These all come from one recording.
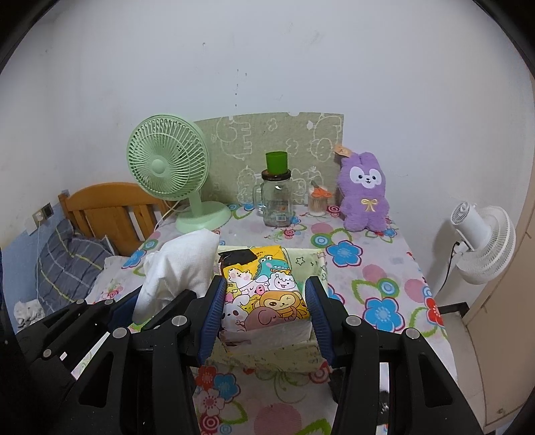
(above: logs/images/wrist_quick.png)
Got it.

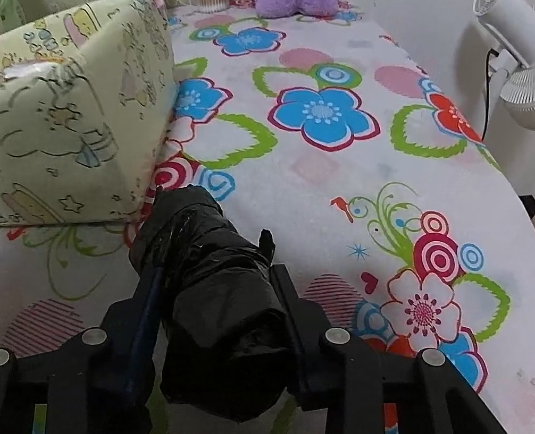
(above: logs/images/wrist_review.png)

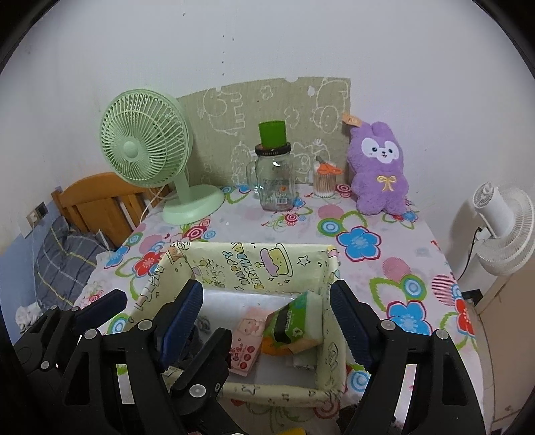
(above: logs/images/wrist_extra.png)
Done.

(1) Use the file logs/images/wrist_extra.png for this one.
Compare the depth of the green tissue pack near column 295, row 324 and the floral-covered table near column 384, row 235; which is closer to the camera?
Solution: The green tissue pack
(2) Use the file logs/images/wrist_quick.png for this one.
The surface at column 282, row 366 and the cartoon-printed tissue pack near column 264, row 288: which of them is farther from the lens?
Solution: The surface at column 282, row 366
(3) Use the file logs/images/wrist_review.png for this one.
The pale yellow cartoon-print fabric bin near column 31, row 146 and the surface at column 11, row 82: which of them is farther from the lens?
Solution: The pale yellow cartoon-print fabric bin near column 31, row 146
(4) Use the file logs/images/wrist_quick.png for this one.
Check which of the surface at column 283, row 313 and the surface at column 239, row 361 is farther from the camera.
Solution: The surface at column 239, row 361
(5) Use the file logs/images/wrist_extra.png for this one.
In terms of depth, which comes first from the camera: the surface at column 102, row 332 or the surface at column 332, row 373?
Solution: The surface at column 332, row 373
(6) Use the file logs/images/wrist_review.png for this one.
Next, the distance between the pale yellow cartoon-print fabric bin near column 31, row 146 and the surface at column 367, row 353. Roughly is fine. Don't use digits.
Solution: Fifteen centimetres
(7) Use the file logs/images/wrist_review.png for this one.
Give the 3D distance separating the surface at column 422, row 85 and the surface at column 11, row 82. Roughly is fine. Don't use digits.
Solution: Thirty-one centimetres
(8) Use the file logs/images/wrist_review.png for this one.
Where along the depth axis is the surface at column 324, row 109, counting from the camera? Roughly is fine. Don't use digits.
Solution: Twenty-four centimetres
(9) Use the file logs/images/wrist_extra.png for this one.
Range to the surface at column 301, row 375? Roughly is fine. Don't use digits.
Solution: Eighteen centimetres
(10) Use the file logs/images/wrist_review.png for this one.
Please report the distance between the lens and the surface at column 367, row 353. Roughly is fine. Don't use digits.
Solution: Seven centimetres
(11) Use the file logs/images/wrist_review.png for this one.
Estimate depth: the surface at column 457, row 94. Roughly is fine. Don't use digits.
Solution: Sixty-six centimetres
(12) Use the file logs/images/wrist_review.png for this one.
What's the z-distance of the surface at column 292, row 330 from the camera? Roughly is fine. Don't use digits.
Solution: Eight centimetres
